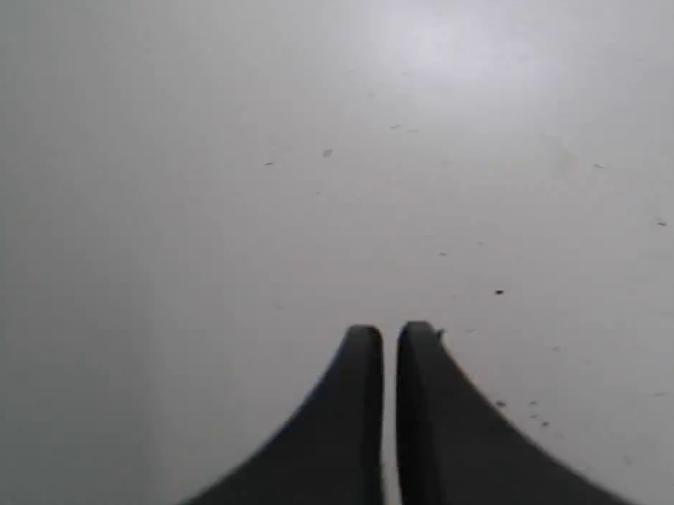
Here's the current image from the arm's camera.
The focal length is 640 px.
[request] i need the depth for the spot at pixel column 413, row 442
Tell me briefly.
[reply] Somewhere near 9.4 centimeters.
[request] What's the camera's distance to the spot at pixel column 15, row 110? Tell me briefly.
[reply] Somewhere near 32.6 centimeters.
[request] Are the camera and the spot at pixel column 222, row 301 more than 60 centimeters apart?
[reply] Nope.
[request] What's the z-distance of the spot at pixel column 311, row 183 from the camera? Tell me briefly.
[reply] It's about 31.3 centimeters away.
[request] Please report the distance between the lens and the spot at pixel column 329, row 331. Tell me briefly.
[reply] Roughly 29.9 centimeters.
[request] Distance from camera to the spot at pixel column 501, row 217: does it exceed 60 centimeters?
[reply] Nope.
[request] Tell me the distance between the camera and the spot at pixel column 508, row 159. Tell me briefly.
[reply] About 31.1 centimeters.
